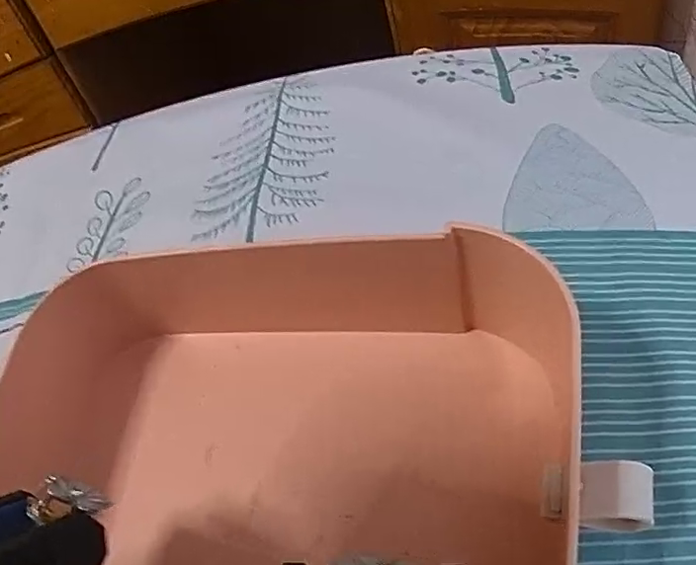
Between the spot at (72, 31) and the spot at (96, 101), the lens is nearest to the spot at (72, 31).
The camera sees the spot at (262, 63) at a depth of 32.9 in.
The camera sees the spot at (632, 135) at a depth of 9.9 in.
In camera coordinates, the spot at (235, 414) has a depth of 7.9 in.
The spot at (107, 101) has a depth from the camera of 35.9 in.
The direct distance between the spot at (235, 414) and the spot at (291, 512) works out to 1.6 in.
Seen from the camera, the spot at (291, 512) lies at a depth of 6.8 in.
